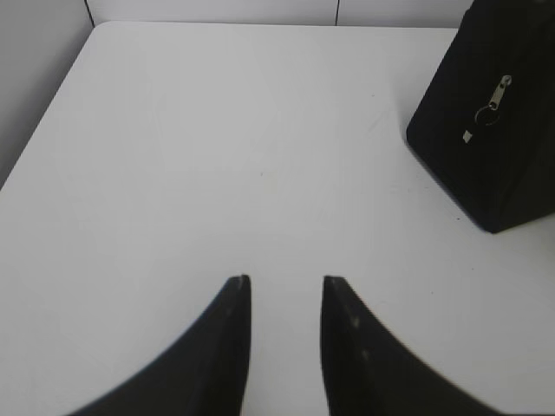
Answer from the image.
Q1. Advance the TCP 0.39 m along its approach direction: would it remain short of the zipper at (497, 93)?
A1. No.

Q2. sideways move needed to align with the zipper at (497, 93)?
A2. Right: 188 mm.

